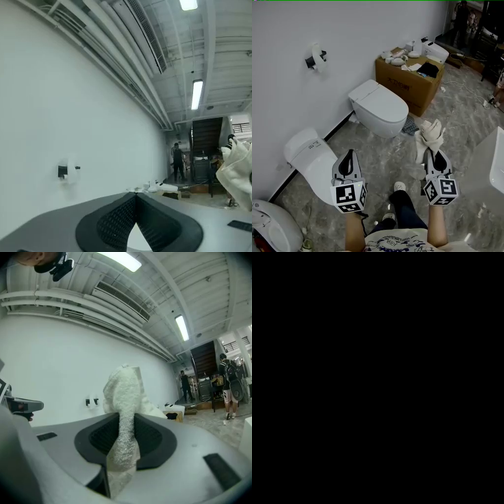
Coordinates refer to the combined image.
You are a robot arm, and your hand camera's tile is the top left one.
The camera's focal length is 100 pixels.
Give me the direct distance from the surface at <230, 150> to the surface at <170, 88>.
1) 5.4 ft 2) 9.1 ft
2

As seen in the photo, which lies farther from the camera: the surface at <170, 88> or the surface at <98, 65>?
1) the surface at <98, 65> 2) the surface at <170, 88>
2

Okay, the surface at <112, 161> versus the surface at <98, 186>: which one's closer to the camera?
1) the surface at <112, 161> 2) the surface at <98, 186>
2

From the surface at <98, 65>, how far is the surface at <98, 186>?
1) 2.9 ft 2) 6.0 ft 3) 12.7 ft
2

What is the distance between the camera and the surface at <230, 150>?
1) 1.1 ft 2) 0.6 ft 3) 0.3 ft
2

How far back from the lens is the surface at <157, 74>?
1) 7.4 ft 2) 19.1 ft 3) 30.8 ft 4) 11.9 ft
1

